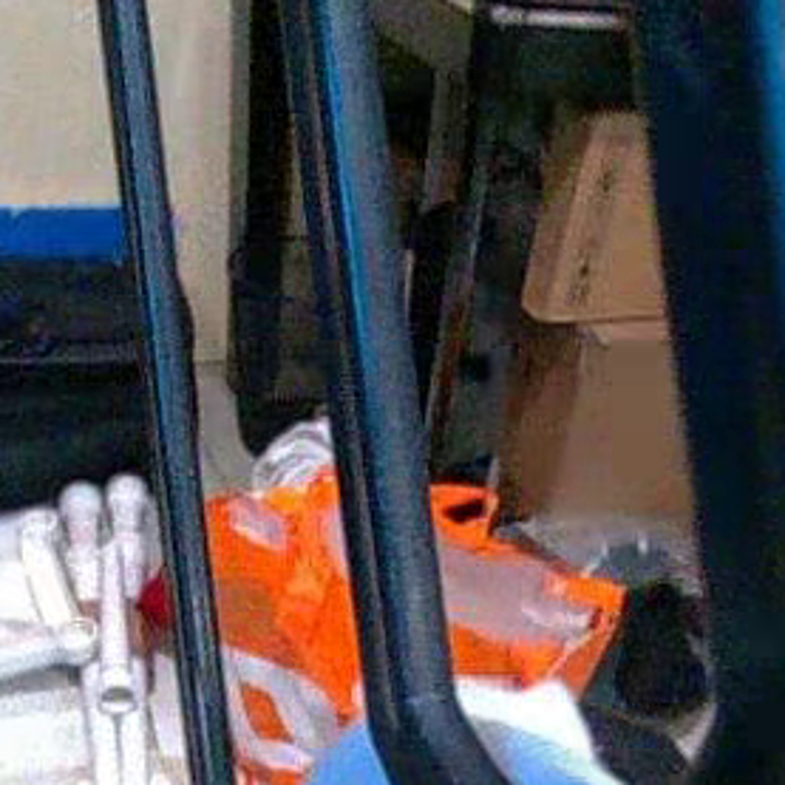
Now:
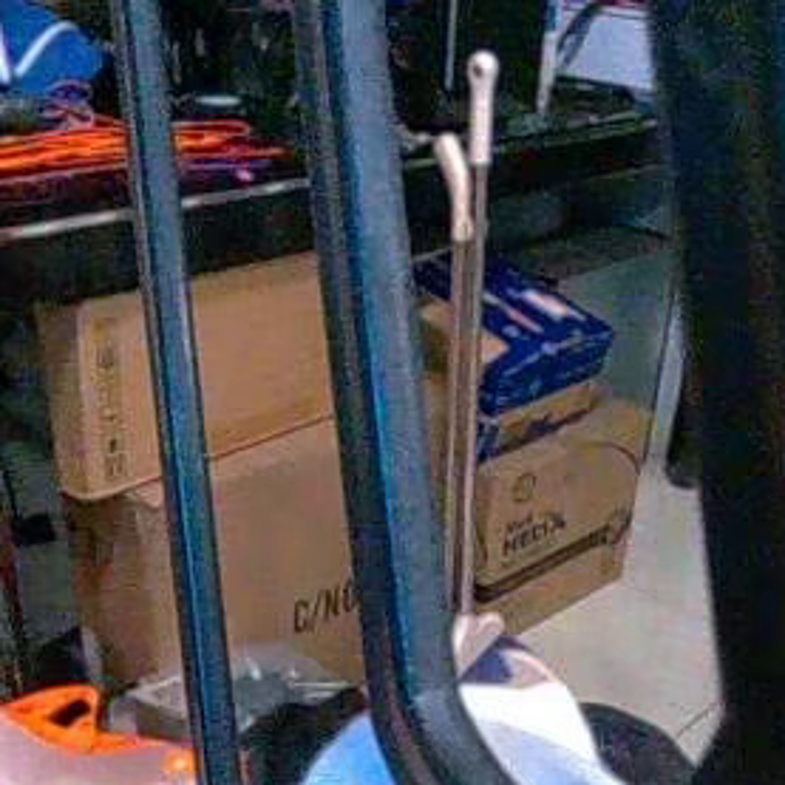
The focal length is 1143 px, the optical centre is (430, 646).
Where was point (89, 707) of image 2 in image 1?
[485, 511]
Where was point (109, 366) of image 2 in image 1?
[607, 187]
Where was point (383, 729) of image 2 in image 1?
on the gripper
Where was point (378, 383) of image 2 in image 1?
moved
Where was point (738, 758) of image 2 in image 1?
on the gripper
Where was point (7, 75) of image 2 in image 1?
out of view
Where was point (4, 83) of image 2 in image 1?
out of view
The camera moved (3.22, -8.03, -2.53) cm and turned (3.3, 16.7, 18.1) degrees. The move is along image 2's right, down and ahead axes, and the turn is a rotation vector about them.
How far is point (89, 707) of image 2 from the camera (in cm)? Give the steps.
Match in image 1: (485, 511)
Lens distortion: small
Without the rotation = (485, 511) rotated by (-3.3, -16.7, -18.1) degrees = (116, 616)
Parallax in y = 616 − 707 = -91 px
Pixels from centre = 616 − 646 = -30 px
Depth = (focal length × move down − pixels from centre × move ahead) / parallax = (1143 × (-8.03) − (-30) × (-2.53)) / (-91) = (-9178.29 − 75.9) / (-91) = -9254.19 / (-91) = 101.7 cm
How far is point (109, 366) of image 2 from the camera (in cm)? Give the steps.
Match in image 1: (607, 187)
Lens distortion: small
Without the rotation = (607, 187) rotated by (-3.3, -16.7, -18.1) degrees = (136, 275)
Parallax in y = 275 − 366 = -91 px
Pixels from centre = 275 − 646 = -371 px
Depth = (focal length × move down − pixels from centre × move ahead) / parallax = (1143 × (-8.03) − (-371) × (-2.53)) / (-91) = (-9178.29 − 938.63) / (-91) = -10116.92 / (-91) = 111.2 cm
